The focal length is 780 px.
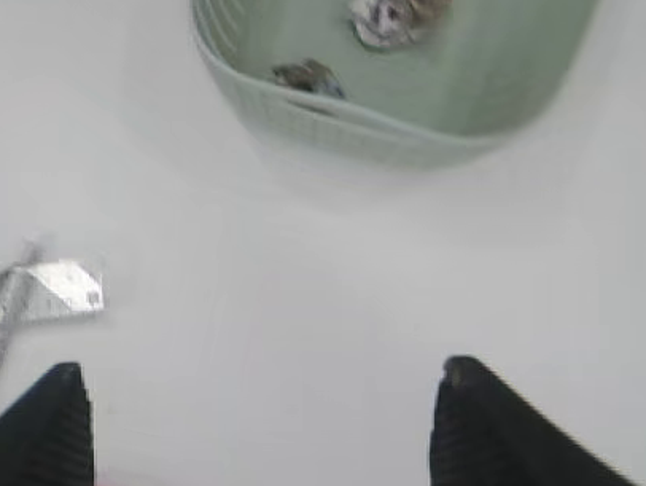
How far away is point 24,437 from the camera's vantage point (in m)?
0.091

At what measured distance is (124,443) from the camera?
1.149ft

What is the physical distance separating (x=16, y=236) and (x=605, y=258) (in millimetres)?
278

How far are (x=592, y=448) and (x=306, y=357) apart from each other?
0.133m

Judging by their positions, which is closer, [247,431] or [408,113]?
[247,431]

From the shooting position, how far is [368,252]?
37.3 cm

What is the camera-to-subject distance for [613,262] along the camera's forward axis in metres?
0.379

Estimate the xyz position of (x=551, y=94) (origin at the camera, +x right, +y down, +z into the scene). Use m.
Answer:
(0.084, -0.055, 0.297)

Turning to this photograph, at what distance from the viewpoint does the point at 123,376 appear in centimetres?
35.5

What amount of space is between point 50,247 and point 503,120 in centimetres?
21.4

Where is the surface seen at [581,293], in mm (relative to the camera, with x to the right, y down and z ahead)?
(120, 23, 376)

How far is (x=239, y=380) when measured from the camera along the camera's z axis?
358 millimetres

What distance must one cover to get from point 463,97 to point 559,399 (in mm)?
147

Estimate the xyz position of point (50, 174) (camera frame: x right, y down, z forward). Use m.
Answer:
(-0.132, -0.033, 0.369)

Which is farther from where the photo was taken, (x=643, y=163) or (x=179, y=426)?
(x=643, y=163)

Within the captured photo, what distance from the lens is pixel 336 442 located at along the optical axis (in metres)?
0.357

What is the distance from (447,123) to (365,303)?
0.317 ft

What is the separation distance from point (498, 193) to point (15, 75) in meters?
0.244

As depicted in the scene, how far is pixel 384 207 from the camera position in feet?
1.237

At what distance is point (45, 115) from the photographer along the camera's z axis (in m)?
0.374
